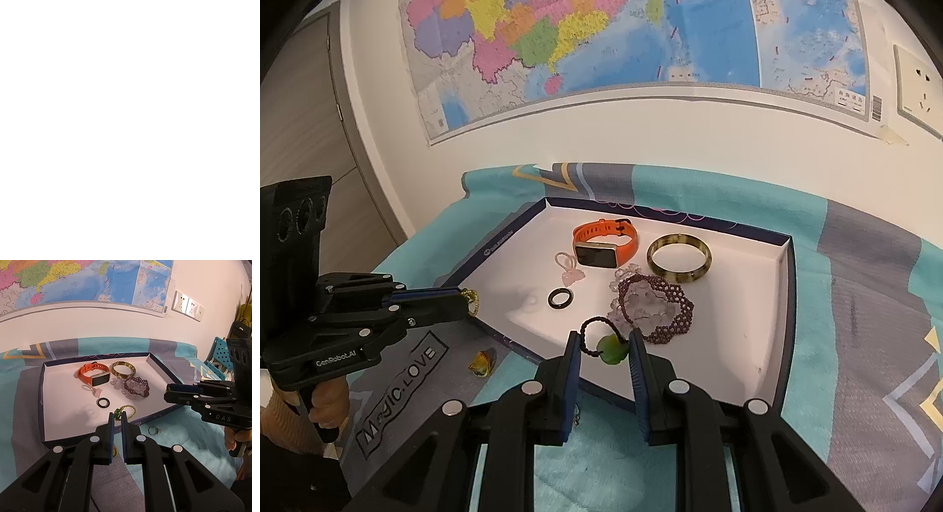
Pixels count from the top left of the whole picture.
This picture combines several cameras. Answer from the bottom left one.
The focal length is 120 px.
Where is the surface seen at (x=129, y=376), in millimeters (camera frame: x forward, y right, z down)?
(281, 8, -22)

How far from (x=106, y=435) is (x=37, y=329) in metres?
0.33

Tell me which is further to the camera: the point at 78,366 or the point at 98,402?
the point at 78,366

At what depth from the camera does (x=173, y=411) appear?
238 millimetres

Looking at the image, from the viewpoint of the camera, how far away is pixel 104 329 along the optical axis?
33.1cm

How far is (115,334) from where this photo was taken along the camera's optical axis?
357 millimetres

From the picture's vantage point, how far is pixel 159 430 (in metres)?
0.20

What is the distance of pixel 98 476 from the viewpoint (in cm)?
12.4

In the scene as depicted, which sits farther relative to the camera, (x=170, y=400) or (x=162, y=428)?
(x=162, y=428)

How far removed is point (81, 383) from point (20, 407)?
13.9cm

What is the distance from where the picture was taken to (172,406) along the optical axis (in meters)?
0.21

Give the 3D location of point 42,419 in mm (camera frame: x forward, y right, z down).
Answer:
(138, -121, 50)

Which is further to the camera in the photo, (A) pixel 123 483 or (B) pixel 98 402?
(B) pixel 98 402

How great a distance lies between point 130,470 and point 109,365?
0.24m

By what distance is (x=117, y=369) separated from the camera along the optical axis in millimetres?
302

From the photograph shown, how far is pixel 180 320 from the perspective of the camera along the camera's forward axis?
43.0cm

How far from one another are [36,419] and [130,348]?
345 mm
